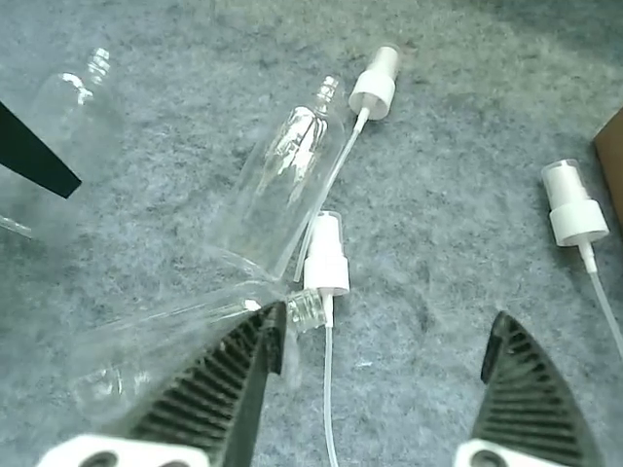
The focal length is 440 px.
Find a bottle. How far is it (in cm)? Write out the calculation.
Position in the image: (74, 116)
Endpoints: (28, 236), (106, 51)
Apparent size = √((106 − 28)² + (236 − 51)²) = 201 px
True size ≈ 12.5 cm
Distance = focal length × true size ÷ apparent size = 440 × 12.5 ÷ 201 = 27.4 cm
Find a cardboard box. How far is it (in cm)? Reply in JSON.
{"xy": [608, 140], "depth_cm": 23.0}
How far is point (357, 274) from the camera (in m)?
0.230
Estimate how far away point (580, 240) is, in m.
0.216
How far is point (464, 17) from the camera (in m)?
0.274
